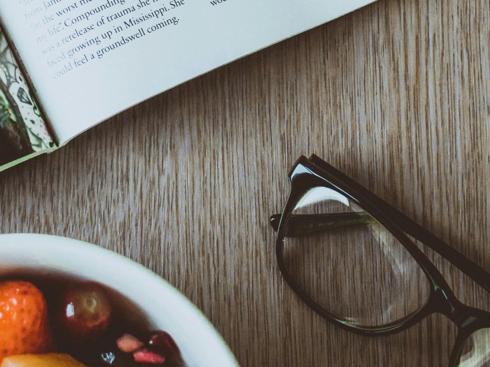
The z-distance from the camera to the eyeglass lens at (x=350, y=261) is 0.231m.
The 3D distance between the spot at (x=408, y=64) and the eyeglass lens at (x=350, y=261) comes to 0.060m.
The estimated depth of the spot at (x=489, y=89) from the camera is 0.230m.
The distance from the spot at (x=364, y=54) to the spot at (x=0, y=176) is 0.112m.
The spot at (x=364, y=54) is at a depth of 0.230m.
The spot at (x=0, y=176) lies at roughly 0.225m from the camera.
